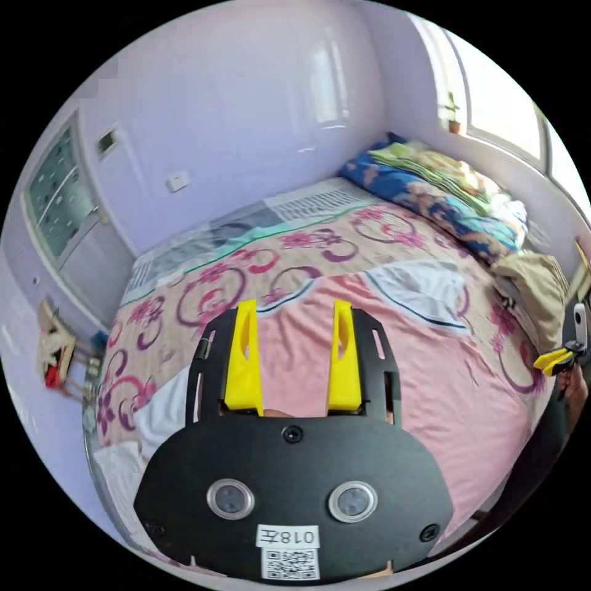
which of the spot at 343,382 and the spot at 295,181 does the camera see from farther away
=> Probably the spot at 295,181.
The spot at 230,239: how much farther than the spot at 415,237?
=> The spot at 230,239 is farther by 203 mm.
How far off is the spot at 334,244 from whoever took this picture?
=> The camera is 577 mm from the spot at 334,244.
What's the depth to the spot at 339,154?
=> About 1009 mm.
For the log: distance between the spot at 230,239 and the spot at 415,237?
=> Close to 780 mm.
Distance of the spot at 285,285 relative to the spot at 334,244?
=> Looks like 245 mm.
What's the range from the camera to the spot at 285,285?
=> 476 mm or so.
